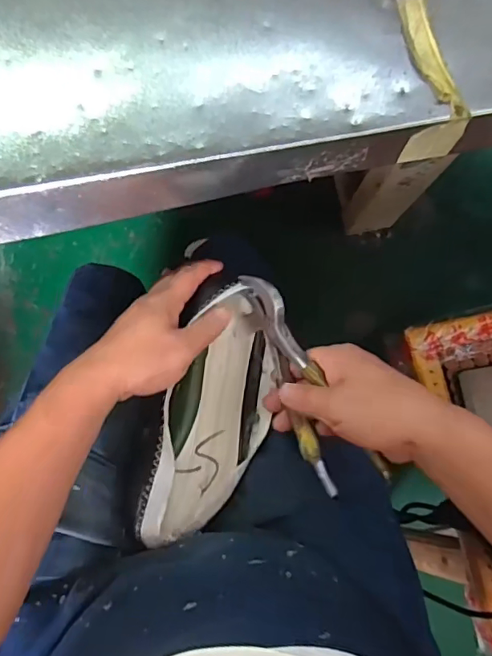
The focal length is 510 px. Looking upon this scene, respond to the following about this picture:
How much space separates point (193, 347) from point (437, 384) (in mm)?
325

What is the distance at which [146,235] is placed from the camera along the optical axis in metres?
1.076

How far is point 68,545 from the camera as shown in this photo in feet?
1.446

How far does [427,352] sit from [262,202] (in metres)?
0.568

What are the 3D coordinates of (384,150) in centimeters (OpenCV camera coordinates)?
(10.7, -13.9, 39.4)

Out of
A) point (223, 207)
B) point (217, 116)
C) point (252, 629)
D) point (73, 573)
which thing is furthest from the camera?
point (223, 207)

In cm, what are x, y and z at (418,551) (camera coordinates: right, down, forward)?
(23.8, 30.8, 73.3)

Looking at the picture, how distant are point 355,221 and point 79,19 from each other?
0.691 m

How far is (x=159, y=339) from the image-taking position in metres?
0.386

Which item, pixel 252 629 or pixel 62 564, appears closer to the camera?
pixel 252 629

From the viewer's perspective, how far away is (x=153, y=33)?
1.250ft

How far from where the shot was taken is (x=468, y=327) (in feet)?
1.996

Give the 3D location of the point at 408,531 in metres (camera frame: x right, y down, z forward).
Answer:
(0.224, 0.281, 0.728)

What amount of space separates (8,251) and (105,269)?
0.599 m

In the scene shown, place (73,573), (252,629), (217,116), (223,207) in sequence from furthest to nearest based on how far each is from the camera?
1. (223,207)
2. (73,573)
3. (217,116)
4. (252,629)

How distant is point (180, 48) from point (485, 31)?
0.236 m

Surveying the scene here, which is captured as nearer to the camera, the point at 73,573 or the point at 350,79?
the point at 350,79

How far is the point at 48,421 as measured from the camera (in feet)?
1.149

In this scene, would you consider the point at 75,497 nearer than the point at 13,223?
No

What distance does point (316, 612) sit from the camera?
1.134 ft

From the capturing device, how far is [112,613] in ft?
1.199

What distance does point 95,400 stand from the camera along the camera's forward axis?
36.7 centimetres

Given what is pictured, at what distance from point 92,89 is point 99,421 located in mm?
256
